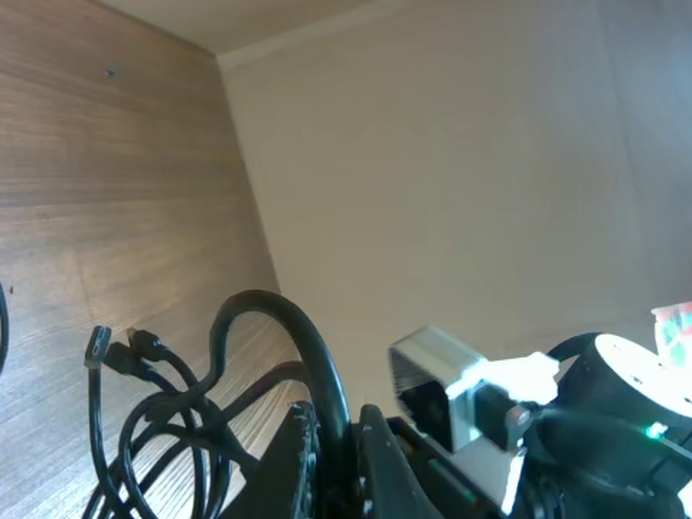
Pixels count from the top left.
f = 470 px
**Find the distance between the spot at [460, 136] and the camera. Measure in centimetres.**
82.9 centimetres

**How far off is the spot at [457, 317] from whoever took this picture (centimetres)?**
89.4 centimetres

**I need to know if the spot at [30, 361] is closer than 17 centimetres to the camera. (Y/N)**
N

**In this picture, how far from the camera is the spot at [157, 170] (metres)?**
0.629 metres

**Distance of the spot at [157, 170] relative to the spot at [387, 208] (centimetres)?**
41.4 centimetres

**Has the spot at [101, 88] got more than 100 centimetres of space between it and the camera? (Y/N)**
N

